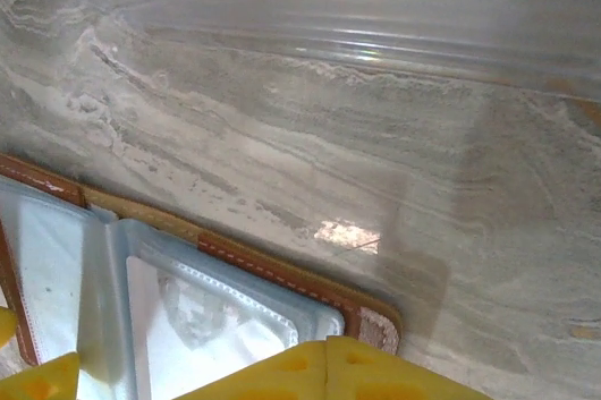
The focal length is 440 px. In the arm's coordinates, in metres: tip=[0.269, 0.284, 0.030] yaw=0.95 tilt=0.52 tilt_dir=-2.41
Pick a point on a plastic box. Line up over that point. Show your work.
Plastic box: at (552, 6)
Where the gripper would land: (345, 336)
Error right in the image ~ 0.034 m
Error up in the image ~ 0.068 m
Image right, in the arm's axes = (cos(yaw), sin(yaw)) = (cos(0.95), sin(0.95)) = (0.582, 0.813)
Image up, in the arm's axes = (-sin(yaw), cos(yaw)) = (-0.813, 0.582)
Move = error right * image right + error up * image up = 0.034 * (0.582, 0.813) + 0.068 * (-0.813, 0.582) = (-0.035, 0.067) m
Goal = tip + move = (0.269, 0.284) + (-0.035, 0.067) = (0.234, 0.351) m
Length of the move = sqrt((-0.035)**2 + 0.067**2) = 0.076 m
Lined up to begin with (within 0.02 m)? 0.076 >= 0.02, so no
